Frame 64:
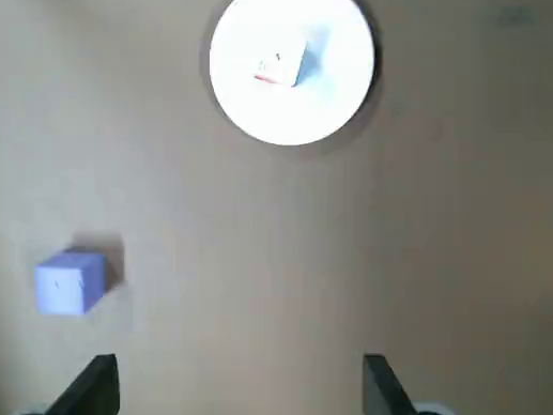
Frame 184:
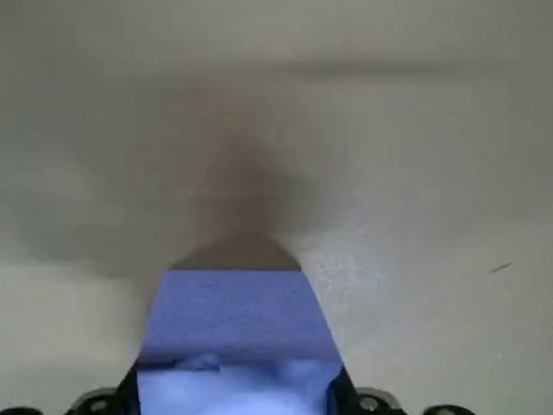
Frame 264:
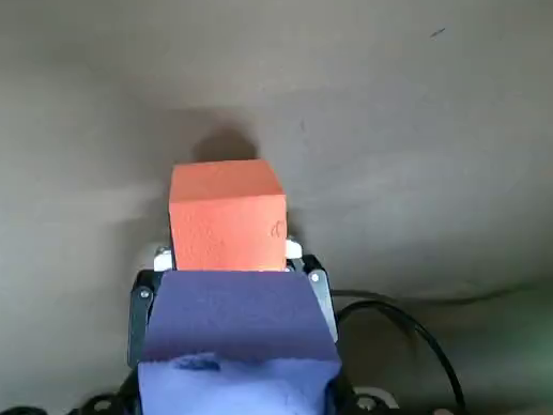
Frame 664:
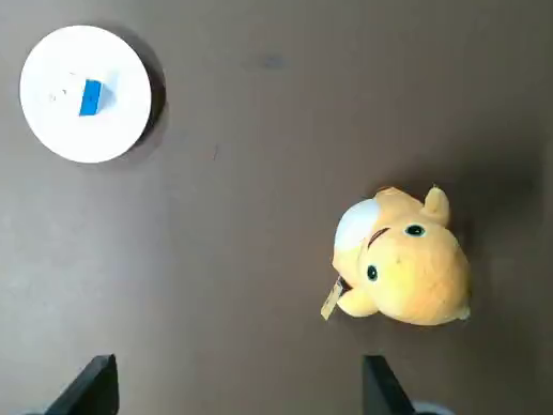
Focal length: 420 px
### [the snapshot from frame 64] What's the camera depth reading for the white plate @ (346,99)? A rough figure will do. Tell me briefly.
The white plate @ (346,99) sits about 19in away.

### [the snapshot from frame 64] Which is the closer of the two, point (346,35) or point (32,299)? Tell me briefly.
Point (346,35) is the nearer one.

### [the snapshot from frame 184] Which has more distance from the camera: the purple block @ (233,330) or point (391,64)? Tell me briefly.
My answer is point (391,64).

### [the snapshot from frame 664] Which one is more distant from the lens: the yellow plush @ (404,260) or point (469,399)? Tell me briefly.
Point (469,399).

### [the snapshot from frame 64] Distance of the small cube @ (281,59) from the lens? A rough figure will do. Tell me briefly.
Looks like 17in.

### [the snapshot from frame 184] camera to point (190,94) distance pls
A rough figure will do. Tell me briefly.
About 6in from the camera.

